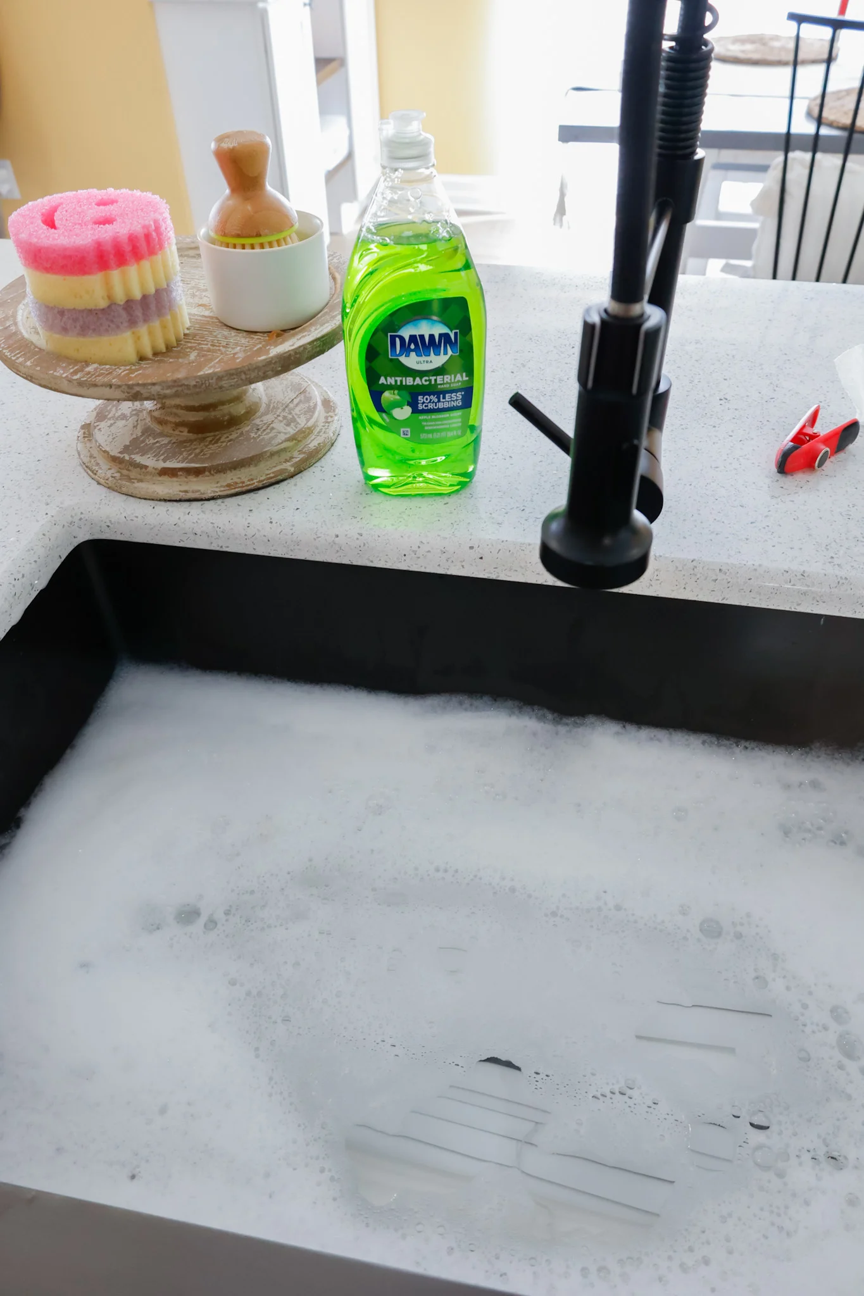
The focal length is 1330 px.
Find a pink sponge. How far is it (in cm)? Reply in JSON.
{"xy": [90, 231], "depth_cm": 86.8}
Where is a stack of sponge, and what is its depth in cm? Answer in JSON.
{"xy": [101, 274], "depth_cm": 87.1}
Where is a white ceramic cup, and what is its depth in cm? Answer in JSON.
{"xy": [268, 280], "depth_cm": 90.4}
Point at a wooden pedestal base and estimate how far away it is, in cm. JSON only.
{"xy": [210, 441], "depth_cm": 101.4}
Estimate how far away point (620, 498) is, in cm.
66.5
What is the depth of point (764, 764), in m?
1.01
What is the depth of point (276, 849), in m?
0.97
